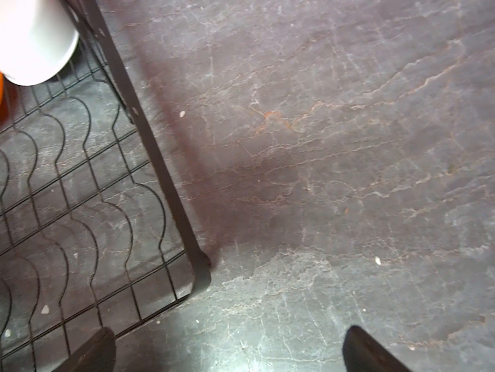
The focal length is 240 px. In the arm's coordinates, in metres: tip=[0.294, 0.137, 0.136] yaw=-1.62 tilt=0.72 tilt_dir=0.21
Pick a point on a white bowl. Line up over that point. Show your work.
White bowl: pixel (22, 34)
Where the gripper would land: (254, 299)
Error right in the picture ≈ -0.212 m
Error up in the picture ≈ 0.233 m
Picture right, in the arm's axes = (cos(yaw), sin(yaw)) = (cos(-1.62), sin(-1.62)) = (-0.049, -0.999)
Picture up, in the arm's axes = (-sin(yaw), cos(yaw)) = (0.999, -0.049)
Move = error right × picture right + error up × picture up = -0.212 × (-0.049, -0.999) + 0.233 × (0.999, -0.049) = (0.243, 0.200) m
New position = tip + move = (0.294, 0.137) + (0.243, 0.200) = (0.537, 0.337) m
Length of the move = √(0.243² + 0.200²) = 0.315 m
Lined up already (within 0.02 m)? 0.315 ≥ 0.02, so no
